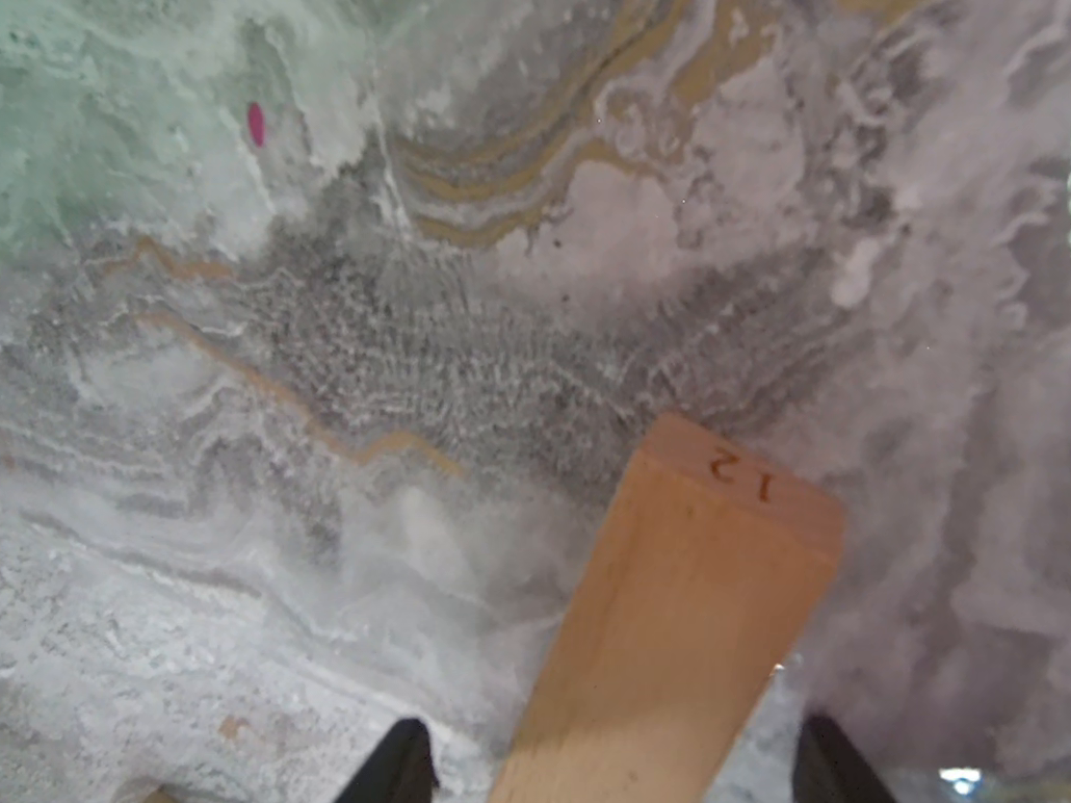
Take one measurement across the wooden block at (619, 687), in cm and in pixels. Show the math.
Actual span ≈ 2.4 cm
Endpoints: (550, 653), (732, 743)
Apparent span = sqrt((732 - 550)^2 + (743 - 653)^2) = 203 px
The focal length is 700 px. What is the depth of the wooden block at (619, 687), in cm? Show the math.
Depth = focal length * actual span / apparent span = 700 * 2.4 / 203 = 8.3 cm
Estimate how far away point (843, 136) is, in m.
0.076
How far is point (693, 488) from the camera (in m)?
0.076
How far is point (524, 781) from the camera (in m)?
0.096
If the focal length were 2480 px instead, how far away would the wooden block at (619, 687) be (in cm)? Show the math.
Depth = focal length * actual span / apparent span = 2480 * 2.4 / 203 = 29.3 cm
